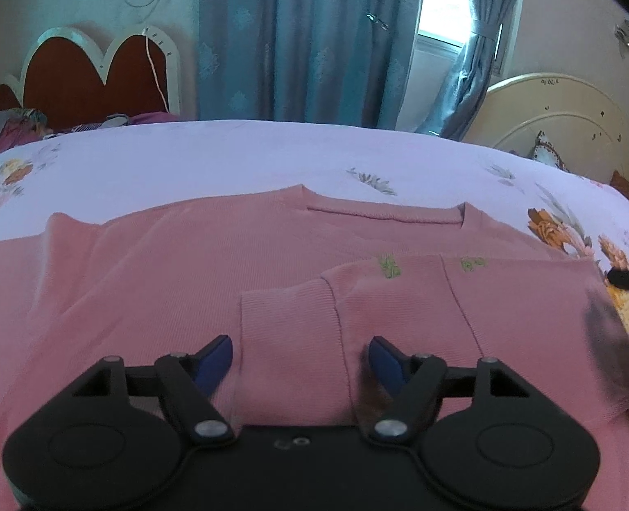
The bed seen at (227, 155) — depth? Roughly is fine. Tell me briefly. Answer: From the viewpoint of this photo, the bed seen at (227, 155) is 334 millimeters away.
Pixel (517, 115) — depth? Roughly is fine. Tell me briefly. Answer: From the viewpoint of this photo, pixel (517, 115) is 1108 millimeters away.
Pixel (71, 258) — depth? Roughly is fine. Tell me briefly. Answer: From the viewpoint of this photo, pixel (71, 258) is 179 millimeters away.
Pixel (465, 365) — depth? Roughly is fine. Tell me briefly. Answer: From the viewpoint of this photo, pixel (465, 365) is 156 millimeters away.
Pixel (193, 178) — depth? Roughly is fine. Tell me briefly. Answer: From the viewpoint of this photo, pixel (193, 178) is 290 millimeters away.
